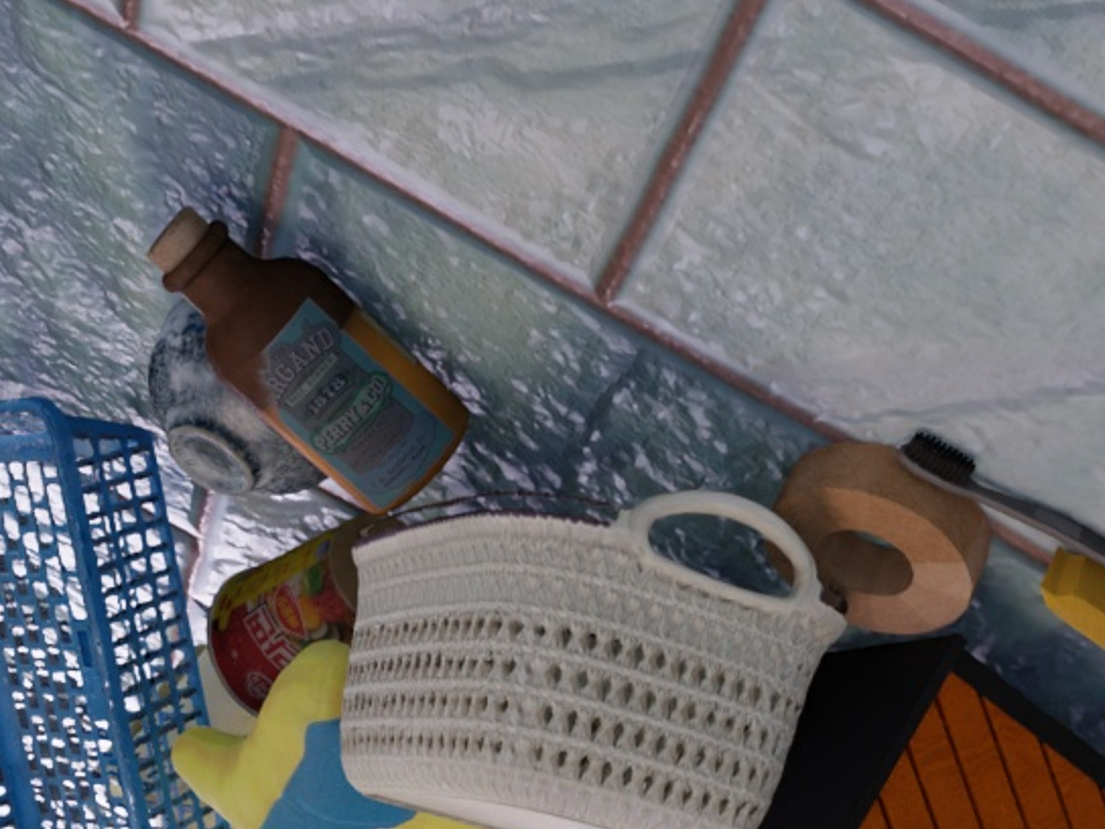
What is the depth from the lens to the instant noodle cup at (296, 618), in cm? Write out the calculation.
Edges: (203, 680), (392, 520)
True span parallel to the image plane ≈ 13.3 cm
Apparent span = √((392 - 203)² + (680 - 520)²) = 248 px
Focal length ≈ 1860 px
Distance = focal length × true span / apparent span = 1860 × 13.3 / 248 = 99.8 cm
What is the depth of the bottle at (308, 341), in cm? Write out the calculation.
Edges: (164, 227), (434, 479)
True span parallel to the image plane ≈ 16.6 cm
Apparent span = √((434 - 164)² + (479 - 227)²) = 369 px
Distance = focal length × true span / apparent span = 1860 × 16.6 / 369 = 83.7 cm
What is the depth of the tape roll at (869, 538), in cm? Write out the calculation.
Edges: (784, 477), (970, 602)
True span parallel to the image plane ≈ 9.7 cm
Apparent span = √((970 - 784)² + (602 - 477)²) = 224 px
Distance = focal length × true span / apparent span = 1860 × 9.7 / 224 = 80.5 cm
